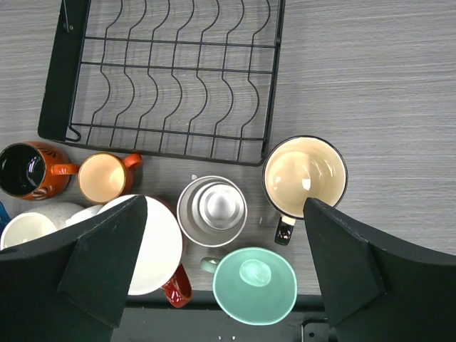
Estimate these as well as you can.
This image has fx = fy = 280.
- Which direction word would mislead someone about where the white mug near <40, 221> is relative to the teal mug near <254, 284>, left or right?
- Right.
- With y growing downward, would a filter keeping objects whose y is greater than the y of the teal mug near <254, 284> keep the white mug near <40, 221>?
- No.
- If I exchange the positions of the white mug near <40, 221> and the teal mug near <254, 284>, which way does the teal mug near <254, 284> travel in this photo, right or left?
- Left.
